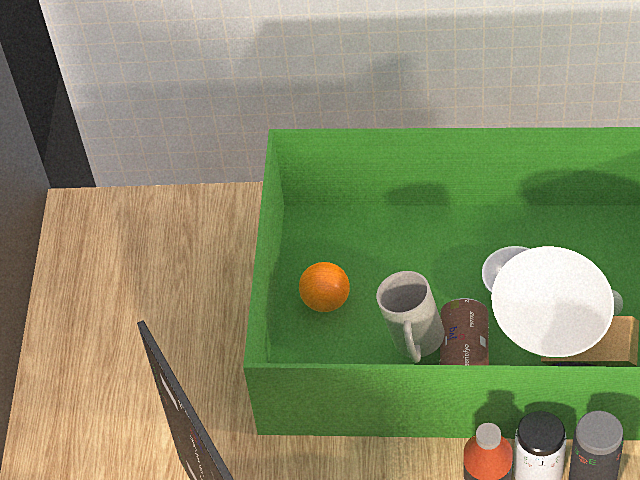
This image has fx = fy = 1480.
1. I'd like the distance from the camera to the can seen at (x=464, y=333). Measure in meters. Digits only.
2.00
2. Please verify whether the lens is less than 4 m from the jar seen at (x=596, y=447).
Yes.
3. Compute the depth of the bowl seen at (x=552, y=302) in camera coordinates. Measure in meters. Digits only.
1.97
4. what is distance of point (x=465, y=228) to the camera
Measure in meters. Digits only.
2.19
5. From the can seen at (x=464, y=333), how far is the jar seen at (x=596, y=447) in meters? Digits only.
0.28
6. From the camera's viewpoint, is point (x=76, y=202) closer in than the bottle seen at (x=487, y=455)?
No.
7. Say whether point (x=593, y=395) is located less than 4 m from the camera that shot this.
Yes.
